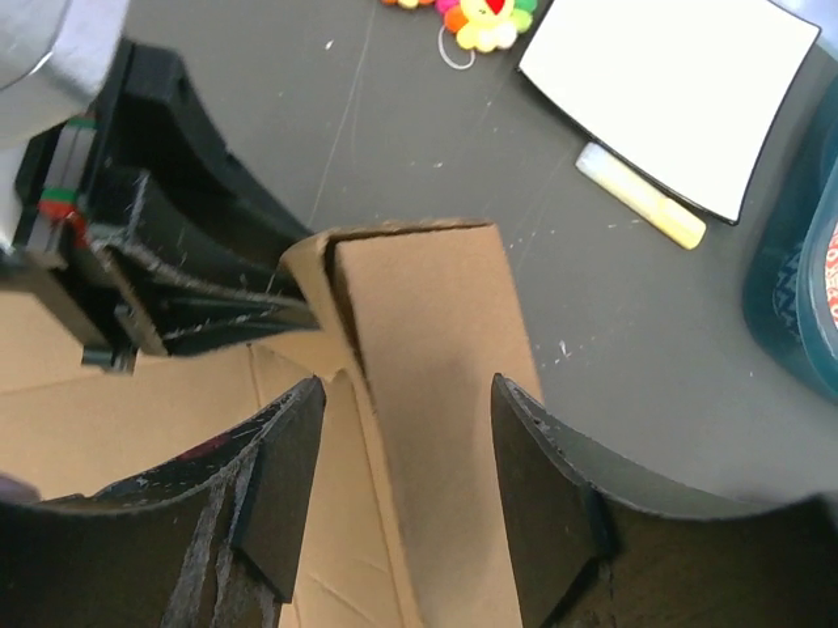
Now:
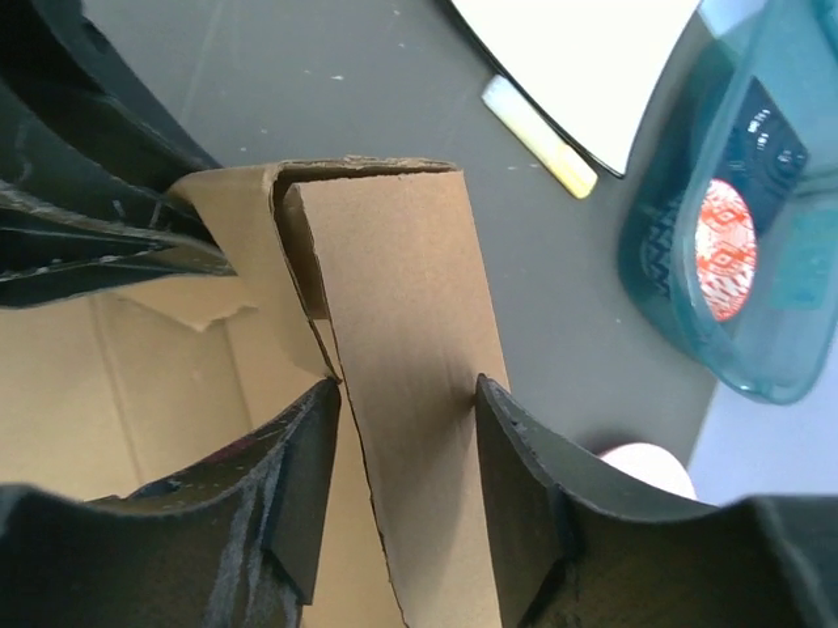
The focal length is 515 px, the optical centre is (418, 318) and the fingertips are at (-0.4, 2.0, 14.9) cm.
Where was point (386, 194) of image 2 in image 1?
[418, 247]
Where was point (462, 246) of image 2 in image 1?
[495, 288]
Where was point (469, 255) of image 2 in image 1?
[502, 295]
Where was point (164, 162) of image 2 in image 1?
[277, 243]
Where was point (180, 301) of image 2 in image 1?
[308, 354]
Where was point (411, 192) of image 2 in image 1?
[442, 245]
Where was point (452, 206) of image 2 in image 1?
[483, 255]
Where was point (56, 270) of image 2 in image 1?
[208, 328]
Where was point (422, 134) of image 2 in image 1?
[518, 203]
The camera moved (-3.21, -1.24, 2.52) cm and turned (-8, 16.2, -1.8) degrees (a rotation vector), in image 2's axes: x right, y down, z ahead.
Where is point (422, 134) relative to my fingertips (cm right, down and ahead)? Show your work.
Same point in image 1: (518, 203)
Lens distortion: small
Corrected for the turn = (518, 203) rotated by (8, -16.2, 1.8) degrees = (377, 128)
Shift in x = 377 - 422 = -45 px
Pixels from centre = 377 - 418 = -41 px
Depth = (focal length * move right - pixels from centre * move ahead) / shift = (515 * (-3.21) - (-41) * 2.52) / (-45) = (-1653.15 - (-103.32)) / (-45) = -1549.83 / (-45) = 34.4 cm
Right of the camera = (x - centre x) * depth / focal length = (422 - 418) * 34.4 / 515 = 0.3 cm
Down from the camera = (y - centre y) * depth / focal length = (134 - 318) * 34.4 / 515 = -12.3 cm
From the fingertips = (right, down, depth) - fingertips = (0.3, -12.3, 34.4) - (-0.4, 2.0, 14.9) = (0.7, -14.3, 19.5) cm
Between the fingers? no
